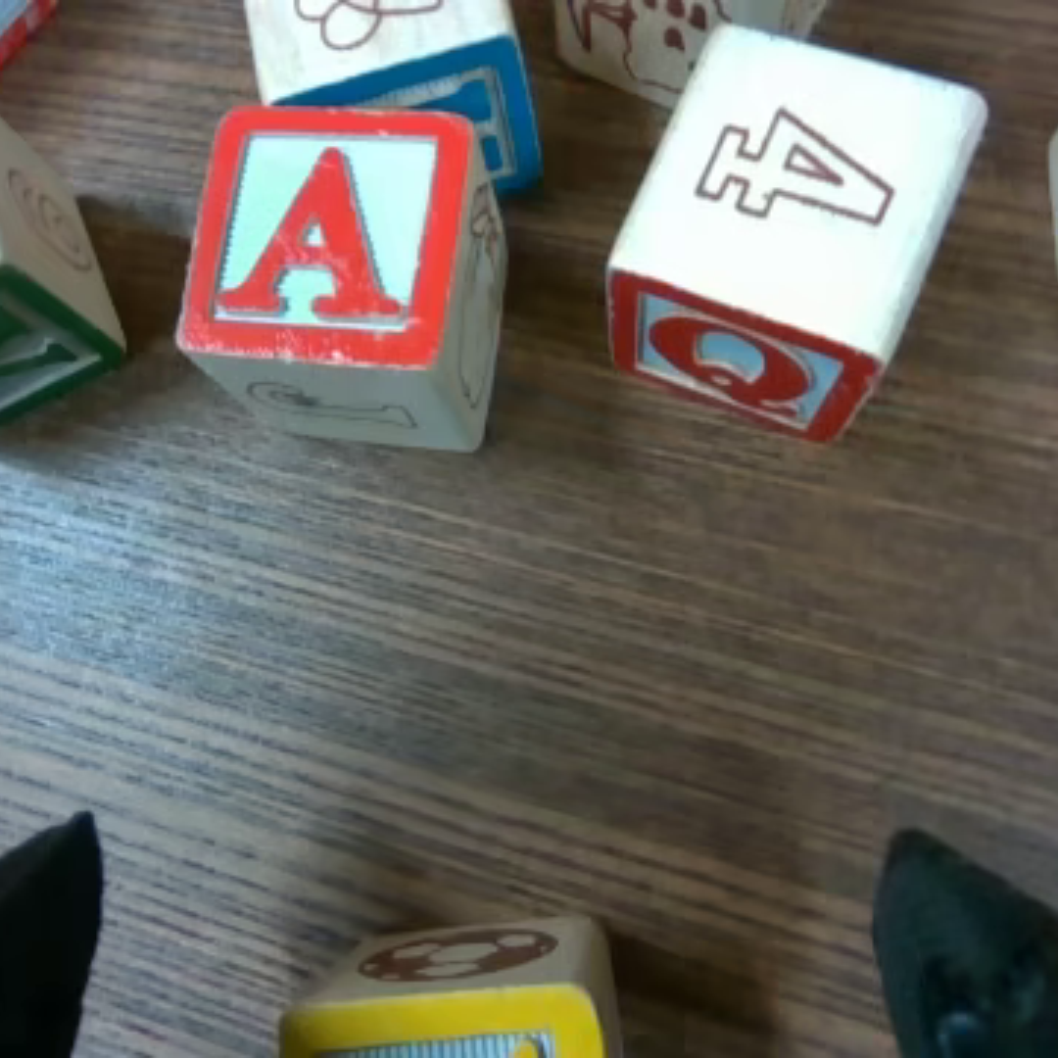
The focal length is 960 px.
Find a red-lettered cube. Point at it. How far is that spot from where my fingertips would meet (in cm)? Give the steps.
Where the fingertips would meet: at (485, 876), depth ≈ 9.5 cm
Red-lettered cube: at (342, 295), depth ≈ 10.4 cm
Forward = object depth - fingertip depth = 10.4 - 9.5 = 0.9 cm
Right of the fingertips ≈ -1.6 cm
Down from the fingertips ≈ -6.0 cm
Distance = √(forward² + right² + down²) = √(0.9² + (-1.6)² + (-6.0)²) = 6.3 cm
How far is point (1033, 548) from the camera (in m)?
0.118
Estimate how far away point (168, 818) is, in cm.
12.6
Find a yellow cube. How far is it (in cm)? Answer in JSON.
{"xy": [468, 988], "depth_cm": 8.8}
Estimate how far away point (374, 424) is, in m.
0.123
